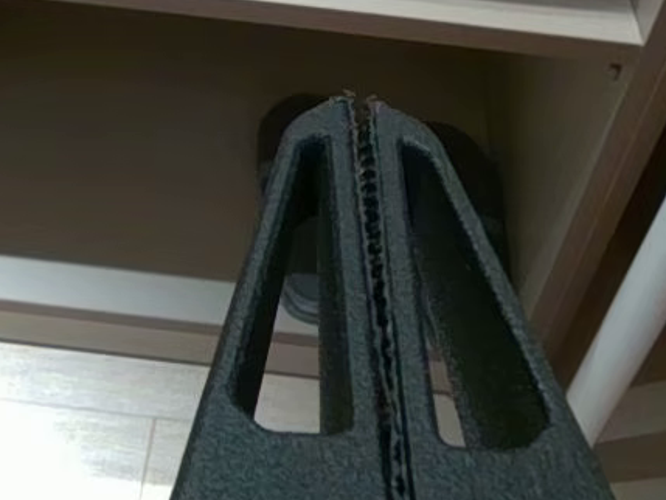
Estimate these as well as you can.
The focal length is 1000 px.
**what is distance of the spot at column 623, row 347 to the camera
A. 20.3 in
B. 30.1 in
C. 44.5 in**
B

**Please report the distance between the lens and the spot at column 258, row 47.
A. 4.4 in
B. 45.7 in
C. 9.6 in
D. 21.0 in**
B

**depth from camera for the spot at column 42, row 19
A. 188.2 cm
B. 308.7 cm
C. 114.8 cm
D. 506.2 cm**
C

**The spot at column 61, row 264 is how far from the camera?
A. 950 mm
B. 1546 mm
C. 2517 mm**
A

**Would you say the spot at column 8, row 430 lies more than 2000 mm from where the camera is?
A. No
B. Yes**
A

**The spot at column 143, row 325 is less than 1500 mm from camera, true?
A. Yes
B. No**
A

